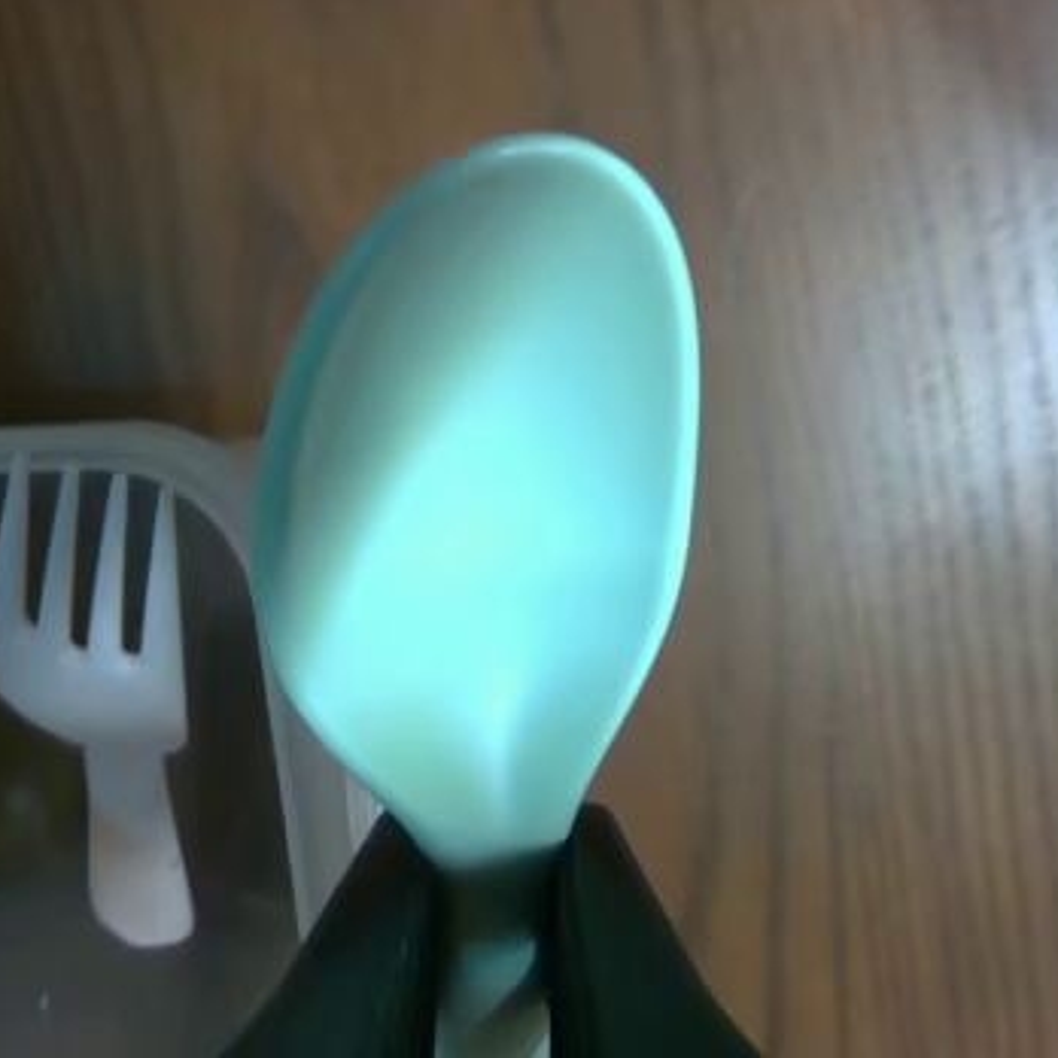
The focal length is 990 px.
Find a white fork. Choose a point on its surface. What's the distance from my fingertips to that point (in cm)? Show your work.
Where the fingertips would meet: at (463, 862), depth: about 9.5 cm
White fork: at (98, 694), depth: about 21.4 cm
Forward = object depth - fingertip depth = 21.4 - 9.5 = 11.9 cm
Right of the fingertips: about -8.1 cm
Down from the fingertips: about 0.6 cm
Total distance = sqrt(forward^2 + right^2 + down^2) = sqrt(11.9^2 + (-8.1)^2 + 0.6^2) = 14.4 cm
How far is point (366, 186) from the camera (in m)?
0.20
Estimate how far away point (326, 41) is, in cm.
19.1
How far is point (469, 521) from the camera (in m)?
0.08
